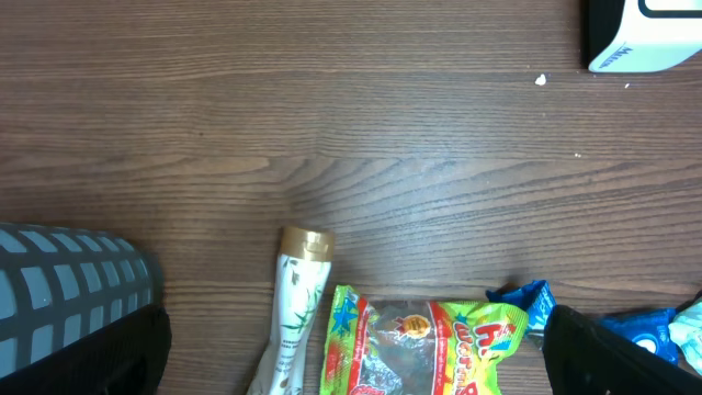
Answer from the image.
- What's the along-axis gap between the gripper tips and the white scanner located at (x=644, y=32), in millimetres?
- 271mm along the approach axis.
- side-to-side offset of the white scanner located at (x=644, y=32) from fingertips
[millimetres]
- It's 255mm right.
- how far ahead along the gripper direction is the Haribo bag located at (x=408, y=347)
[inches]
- Looks like 5.8in.
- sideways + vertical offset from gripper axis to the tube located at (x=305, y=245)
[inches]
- It's 1.6in left and 3.8in down.
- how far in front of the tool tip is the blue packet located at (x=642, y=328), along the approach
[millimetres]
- The blue packet located at (x=642, y=328): 165mm.
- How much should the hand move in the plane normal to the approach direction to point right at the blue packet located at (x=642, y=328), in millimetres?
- The gripper should go 263mm right and 174mm down.
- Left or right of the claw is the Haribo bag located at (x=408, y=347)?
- That's right.
